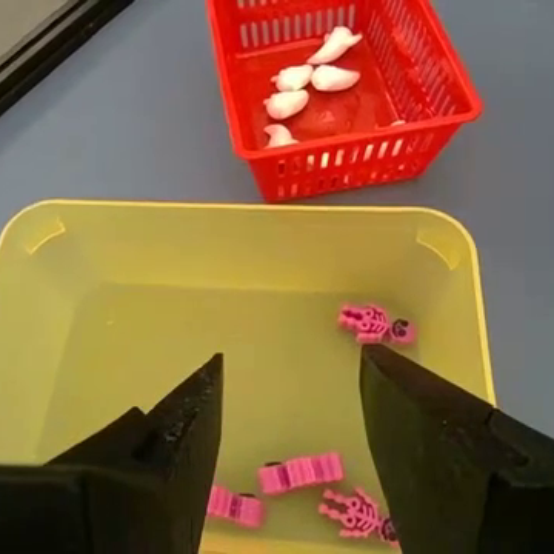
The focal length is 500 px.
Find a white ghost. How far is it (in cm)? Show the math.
Pixel: (285, 102)
Endpoints: (266, 108), (307, 101)
Size in the image = √((307 − 266)² + (108 − 101)²) = 42 px
True size ≈ 2.5 cm
Distance from the camera = focal length × true size / size in the image = 500 × 2.5 / 42 = 29.8 cm
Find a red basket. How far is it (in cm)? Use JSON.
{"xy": [360, 148], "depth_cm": 23.1}
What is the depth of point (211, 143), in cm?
30.1
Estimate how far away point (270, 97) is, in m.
0.309
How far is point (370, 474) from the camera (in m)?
0.208
